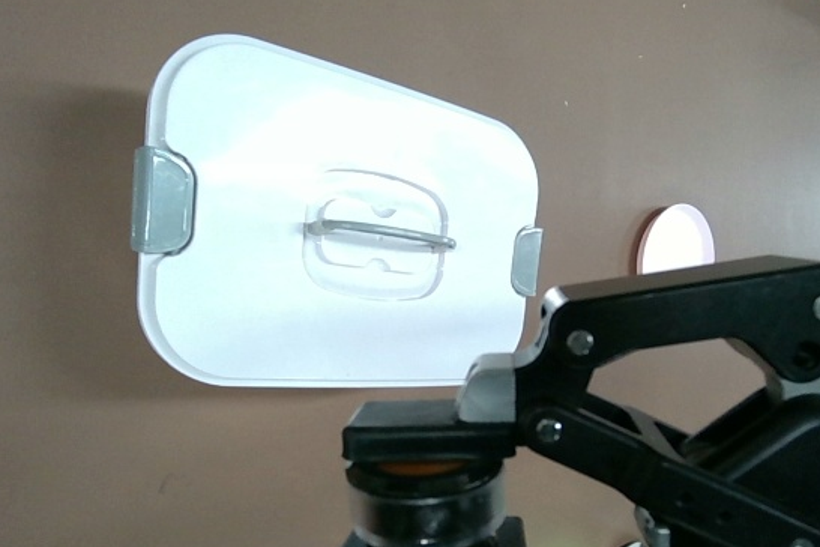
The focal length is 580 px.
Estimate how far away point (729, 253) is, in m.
1.017
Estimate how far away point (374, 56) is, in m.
0.589
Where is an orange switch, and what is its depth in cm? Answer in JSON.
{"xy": [425, 511], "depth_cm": 11.6}
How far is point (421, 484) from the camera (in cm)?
11.9
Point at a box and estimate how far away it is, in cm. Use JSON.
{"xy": [242, 304], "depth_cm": 40.1}
